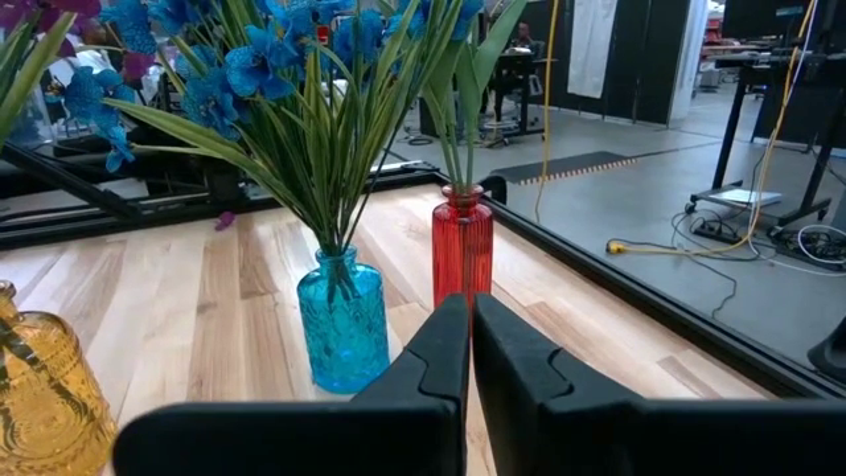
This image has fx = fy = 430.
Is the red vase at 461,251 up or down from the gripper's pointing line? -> It's down.
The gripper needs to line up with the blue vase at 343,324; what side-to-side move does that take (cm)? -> It's 7.4 cm to the left.
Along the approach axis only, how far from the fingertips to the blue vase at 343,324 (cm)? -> Approximately 17.4 cm.
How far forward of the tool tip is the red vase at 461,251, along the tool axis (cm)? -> 23.8 cm in the pointing direction.
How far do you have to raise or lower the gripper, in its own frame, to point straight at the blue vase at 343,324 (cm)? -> You'd move 11.0 cm down.
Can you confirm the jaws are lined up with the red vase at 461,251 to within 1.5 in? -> No.
